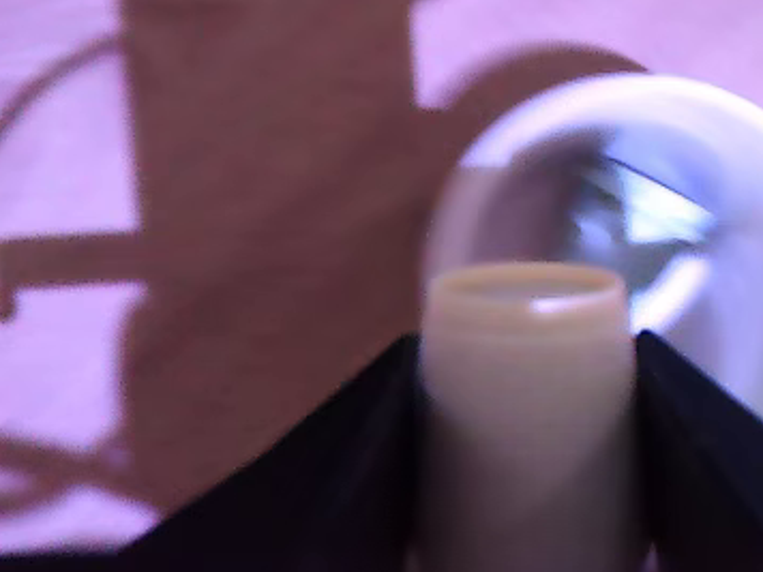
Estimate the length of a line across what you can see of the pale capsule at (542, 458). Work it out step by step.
True size ≈ 2.4 cm
Opposite edges: (421, 458), (635, 458)
Size in the image = 635 - 421 = 214 px
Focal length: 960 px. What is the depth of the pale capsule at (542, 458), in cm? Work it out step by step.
Depth = focal length · true size / size in the image = 960 · 2.4 / 214 = 10.8 cm
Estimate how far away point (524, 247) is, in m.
0.254
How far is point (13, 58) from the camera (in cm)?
25.4
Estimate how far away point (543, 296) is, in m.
0.111
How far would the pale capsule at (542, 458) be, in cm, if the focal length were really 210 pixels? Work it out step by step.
Depth = focal length · true size / size in the image = 210 · 2.4 / 214 = 2.4 cm
